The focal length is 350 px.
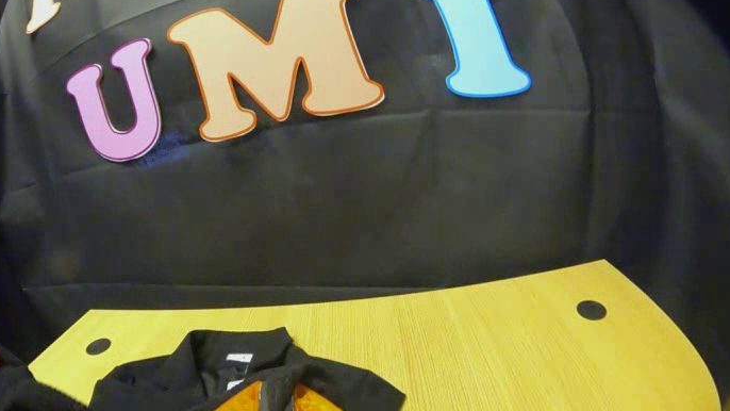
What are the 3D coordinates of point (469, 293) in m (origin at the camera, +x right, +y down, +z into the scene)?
(0.179, 0.151, 0.545)

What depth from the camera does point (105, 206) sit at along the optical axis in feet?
2.236

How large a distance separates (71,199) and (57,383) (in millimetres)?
581

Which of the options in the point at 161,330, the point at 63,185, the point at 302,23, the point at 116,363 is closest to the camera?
the point at 116,363

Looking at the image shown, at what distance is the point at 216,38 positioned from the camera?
580 millimetres

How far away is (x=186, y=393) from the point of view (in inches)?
13.37

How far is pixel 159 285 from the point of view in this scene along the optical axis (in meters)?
0.739

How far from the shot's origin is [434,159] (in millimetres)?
635

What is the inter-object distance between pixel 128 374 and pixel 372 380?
36.0 cm

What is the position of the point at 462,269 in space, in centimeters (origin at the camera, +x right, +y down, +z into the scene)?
(20.1, 13.5, 68.0)

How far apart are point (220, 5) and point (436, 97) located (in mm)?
458

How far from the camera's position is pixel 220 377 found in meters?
0.380

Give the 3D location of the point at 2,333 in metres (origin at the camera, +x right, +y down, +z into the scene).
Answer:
(-1.082, 0.399, 0.555)

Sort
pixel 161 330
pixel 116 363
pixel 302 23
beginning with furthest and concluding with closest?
pixel 302 23, pixel 161 330, pixel 116 363

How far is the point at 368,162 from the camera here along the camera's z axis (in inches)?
25.43

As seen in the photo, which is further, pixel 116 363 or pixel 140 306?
pixel 140 306

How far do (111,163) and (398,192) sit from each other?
0.637 metres

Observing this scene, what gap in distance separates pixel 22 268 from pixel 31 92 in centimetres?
66.6

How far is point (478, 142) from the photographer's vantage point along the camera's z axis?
62.0 centimetres

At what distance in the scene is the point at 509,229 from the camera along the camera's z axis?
65.1 centimetres

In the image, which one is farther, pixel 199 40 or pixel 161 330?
pixel 199 40

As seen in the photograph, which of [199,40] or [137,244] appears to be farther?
[137,244]

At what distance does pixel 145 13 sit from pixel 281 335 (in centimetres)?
79.5
